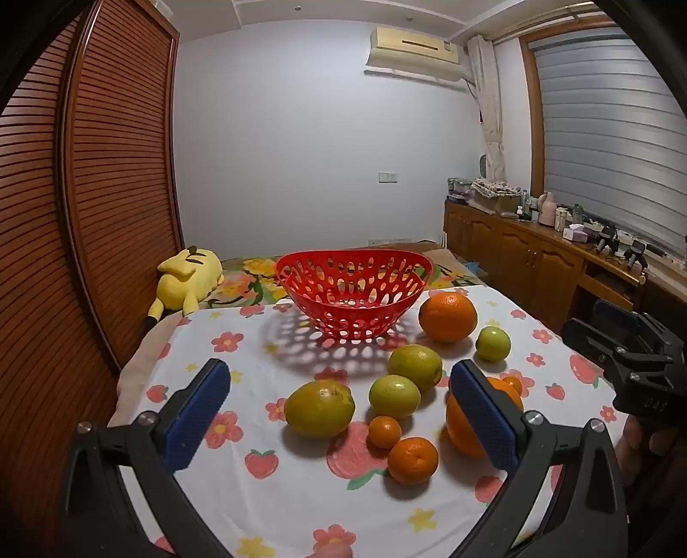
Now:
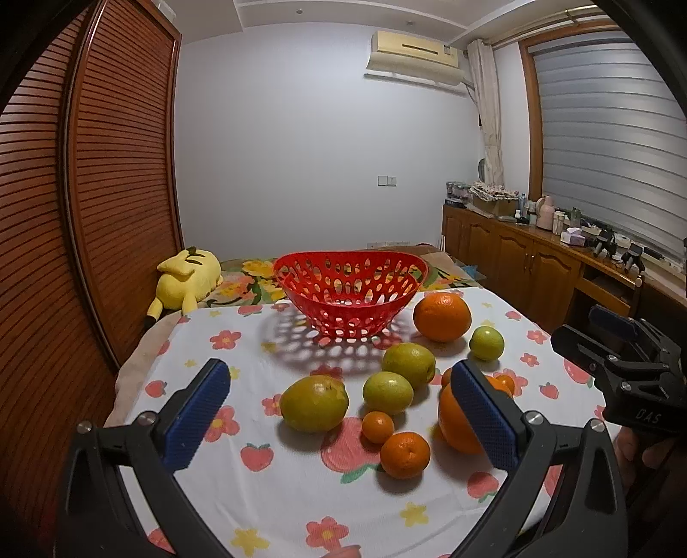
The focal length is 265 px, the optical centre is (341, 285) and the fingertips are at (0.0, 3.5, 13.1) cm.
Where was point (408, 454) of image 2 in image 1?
[416, 460]
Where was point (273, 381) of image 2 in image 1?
[276, 384]
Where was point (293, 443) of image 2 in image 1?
[298, 449]
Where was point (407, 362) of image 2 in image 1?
[413, 364]
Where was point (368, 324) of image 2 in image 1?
[372, 325]
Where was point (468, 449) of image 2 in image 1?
[475, 452]
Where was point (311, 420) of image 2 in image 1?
[317, 426]
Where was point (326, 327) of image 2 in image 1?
[329, 328]
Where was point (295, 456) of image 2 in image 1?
[301, 462]
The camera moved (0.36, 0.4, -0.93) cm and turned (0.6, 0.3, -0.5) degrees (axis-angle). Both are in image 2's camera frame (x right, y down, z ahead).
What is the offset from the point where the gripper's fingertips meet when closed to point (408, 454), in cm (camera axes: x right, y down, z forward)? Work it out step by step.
In image 1: (416, 460)
Lens distortion: too large to triangulate
Depth ≈ 18.8 cm
Right of the camera ≈ 5.7 cm
Down from the camera ≈ 14.4 cm
From the fingertips = (right, down, depth) − fingertips = (5.7, 14.4, 18.8) − (0.0, 3.5, 13.1) = (5.7, 10.9, 5.7) cm
Between the fingers? no
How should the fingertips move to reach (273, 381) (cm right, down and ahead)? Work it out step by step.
In image 1: (276, 384)
Lens distortion: small
Corrected for the turn = (276, 384) rotated by (-0.6, -0.3, 0.5) degrees = (273, 387)
Disparity in y = 387 − 381 = 6 px, too small to triangulate
Depth ≈ 32.0 cm
Right of the camera ≈ -8.8 cm
Down from the camera ≈ 12.4 cm
From the fingertips = (right, down, depth) − fingertips = (-8.8, 12.4, 32.0) − (0.0, 3.5, 13.1) = (-8.8, 8.9, 18.9) cm
Between the fingers? no
